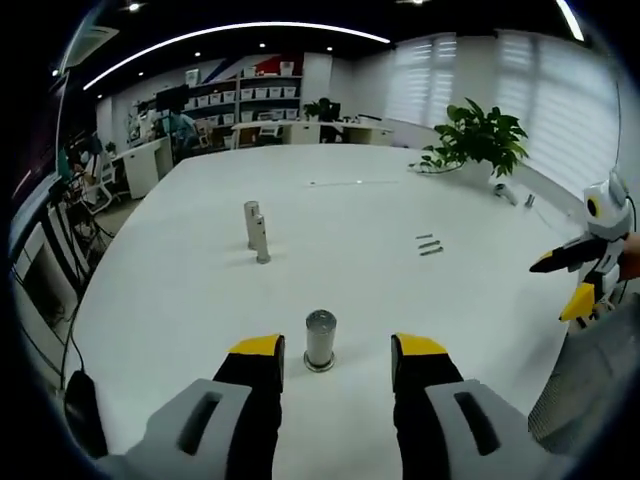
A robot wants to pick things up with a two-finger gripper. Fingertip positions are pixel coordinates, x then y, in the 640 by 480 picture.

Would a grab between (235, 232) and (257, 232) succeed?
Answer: No

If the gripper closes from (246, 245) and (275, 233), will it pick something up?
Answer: Yes

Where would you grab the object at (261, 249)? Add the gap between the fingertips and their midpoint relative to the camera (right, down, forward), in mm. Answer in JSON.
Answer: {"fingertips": [[248, 238], [272, 238]], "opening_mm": 31, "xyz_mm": [-90, -7, 246]}

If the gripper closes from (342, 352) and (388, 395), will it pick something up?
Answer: No

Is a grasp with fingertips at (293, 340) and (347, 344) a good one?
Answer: Yes

